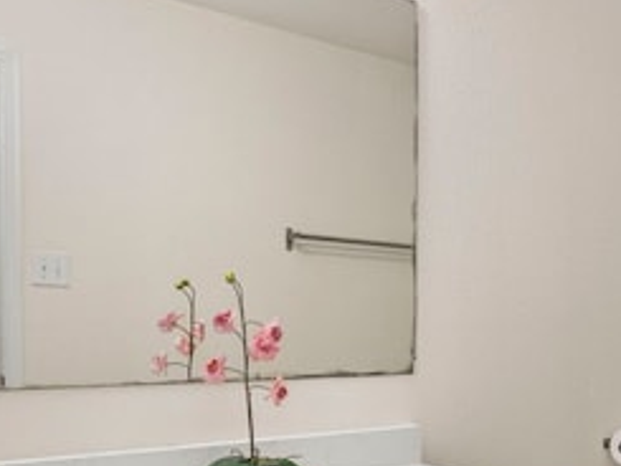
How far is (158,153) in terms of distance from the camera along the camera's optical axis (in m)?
1.57

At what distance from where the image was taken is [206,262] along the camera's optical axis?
62.3 inches

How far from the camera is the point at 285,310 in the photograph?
65.5 inches

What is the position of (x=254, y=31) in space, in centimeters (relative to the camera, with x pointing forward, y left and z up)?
(170, 11, 41)

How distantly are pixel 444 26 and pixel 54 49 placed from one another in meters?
0.92

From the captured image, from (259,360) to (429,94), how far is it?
0.78 m

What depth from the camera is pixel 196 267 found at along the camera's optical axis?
61.9 inches

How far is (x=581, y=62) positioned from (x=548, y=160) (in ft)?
1.07

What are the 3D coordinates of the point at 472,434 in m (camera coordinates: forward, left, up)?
(1.89, -0.41, -0.51)

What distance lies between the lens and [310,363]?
168cm

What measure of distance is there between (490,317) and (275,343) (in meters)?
0.69

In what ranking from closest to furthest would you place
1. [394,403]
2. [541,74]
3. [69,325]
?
[69,325]
[394,403]
[541,74]

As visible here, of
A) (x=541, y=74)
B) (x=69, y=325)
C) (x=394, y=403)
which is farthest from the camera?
(x=541, y=74)

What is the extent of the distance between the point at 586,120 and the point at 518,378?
0.78 m

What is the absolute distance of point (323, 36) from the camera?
1.78 m

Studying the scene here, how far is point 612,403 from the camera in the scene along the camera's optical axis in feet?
7.17

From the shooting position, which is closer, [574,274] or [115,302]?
[115,302]

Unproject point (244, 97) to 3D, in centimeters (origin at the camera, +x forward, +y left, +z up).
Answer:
(168, 13, 27)

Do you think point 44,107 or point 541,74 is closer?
point 44,107

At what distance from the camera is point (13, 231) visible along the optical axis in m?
1.42

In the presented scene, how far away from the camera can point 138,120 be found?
1557 mm

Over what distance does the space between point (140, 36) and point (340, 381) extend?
81cm

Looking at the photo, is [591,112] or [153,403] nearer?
[153,403]
